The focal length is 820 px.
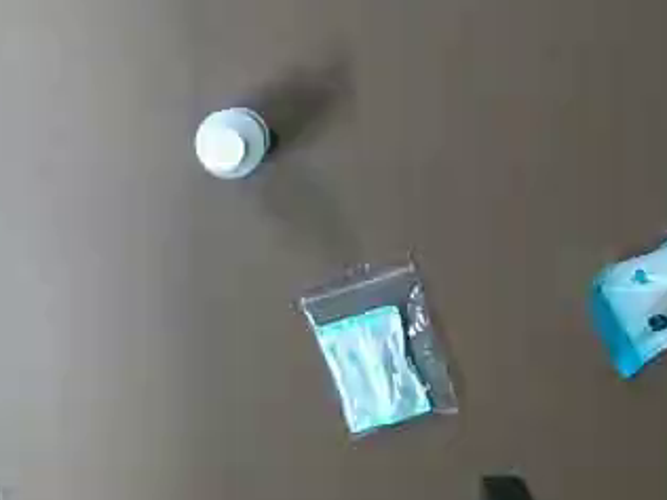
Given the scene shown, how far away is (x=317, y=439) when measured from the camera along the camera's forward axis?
2.130 ft

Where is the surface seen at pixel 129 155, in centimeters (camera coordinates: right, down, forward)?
(-15.4, -7.2, 60.6)

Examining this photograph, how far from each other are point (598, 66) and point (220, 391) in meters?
0.374

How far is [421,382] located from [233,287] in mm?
161

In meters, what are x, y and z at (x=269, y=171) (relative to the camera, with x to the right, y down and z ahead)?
(-0.049, -0.059, 0.609)

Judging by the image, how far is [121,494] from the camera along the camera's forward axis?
0.659 m

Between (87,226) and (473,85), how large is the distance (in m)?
0.309

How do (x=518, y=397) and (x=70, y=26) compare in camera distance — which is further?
(x=518, y=397)

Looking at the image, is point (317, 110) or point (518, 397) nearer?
point (317, 110)

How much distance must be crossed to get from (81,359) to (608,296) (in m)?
0.406

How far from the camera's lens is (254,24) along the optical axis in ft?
1.927

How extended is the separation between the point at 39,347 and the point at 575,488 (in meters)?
0.433

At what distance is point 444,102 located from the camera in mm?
598

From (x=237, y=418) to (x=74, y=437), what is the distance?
0.132 meters

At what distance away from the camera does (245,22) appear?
587mm

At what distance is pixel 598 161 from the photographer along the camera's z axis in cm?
60.7

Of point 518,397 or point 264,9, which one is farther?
point 518,397

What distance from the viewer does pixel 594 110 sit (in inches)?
23.61

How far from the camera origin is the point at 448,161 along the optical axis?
60.7cm

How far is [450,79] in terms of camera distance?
23.43 inches

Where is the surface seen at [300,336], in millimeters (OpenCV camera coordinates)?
(-26, 66, 633)
